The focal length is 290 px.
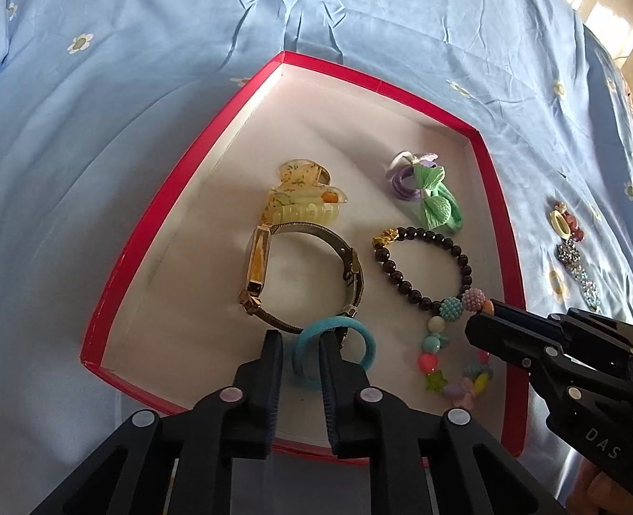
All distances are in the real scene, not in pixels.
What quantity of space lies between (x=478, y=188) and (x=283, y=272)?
0.629ft

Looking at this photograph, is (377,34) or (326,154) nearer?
(326,154)

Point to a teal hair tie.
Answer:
[368, 343]

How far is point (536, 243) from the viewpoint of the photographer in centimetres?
22.2

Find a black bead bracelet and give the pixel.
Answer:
(425, 268)

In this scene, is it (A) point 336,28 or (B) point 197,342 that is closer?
(B) point 197,342

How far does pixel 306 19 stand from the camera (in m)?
0.317

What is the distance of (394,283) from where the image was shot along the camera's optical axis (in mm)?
158

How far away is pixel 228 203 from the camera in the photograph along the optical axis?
155 mm

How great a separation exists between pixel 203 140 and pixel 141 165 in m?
0.041

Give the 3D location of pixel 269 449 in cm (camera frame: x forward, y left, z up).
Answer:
(6.5, 1.2, -5.2)

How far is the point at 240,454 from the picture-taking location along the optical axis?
0.063m

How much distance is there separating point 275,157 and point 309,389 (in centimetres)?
14.2

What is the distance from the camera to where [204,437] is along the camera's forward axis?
5.8 centimetres

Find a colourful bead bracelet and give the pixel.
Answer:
(449, 348)

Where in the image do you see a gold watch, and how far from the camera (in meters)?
[304, 277], 0.145 meters

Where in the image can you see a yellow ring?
[561, 223]

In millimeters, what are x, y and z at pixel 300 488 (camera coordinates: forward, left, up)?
(96, 5, -99)

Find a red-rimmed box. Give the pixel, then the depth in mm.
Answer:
[163, 221], 126 mm

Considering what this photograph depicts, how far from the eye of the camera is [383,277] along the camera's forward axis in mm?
158

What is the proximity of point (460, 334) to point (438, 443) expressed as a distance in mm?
102

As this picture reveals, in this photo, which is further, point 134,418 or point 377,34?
point 377,34

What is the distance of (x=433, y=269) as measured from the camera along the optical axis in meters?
0.171
